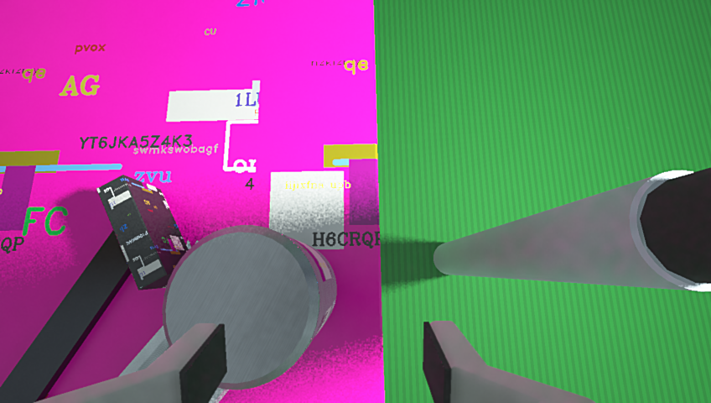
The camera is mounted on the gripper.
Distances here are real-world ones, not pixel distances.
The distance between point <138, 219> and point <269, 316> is 14 cm.
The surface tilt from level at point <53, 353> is 0 degrees.
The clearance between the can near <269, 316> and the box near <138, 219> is 4 cm.
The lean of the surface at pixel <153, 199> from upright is 0 degrees.
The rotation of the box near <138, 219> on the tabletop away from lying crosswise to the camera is 60 degrees.
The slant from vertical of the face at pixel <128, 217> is 90 degrees.
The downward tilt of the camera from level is 78 degrees.
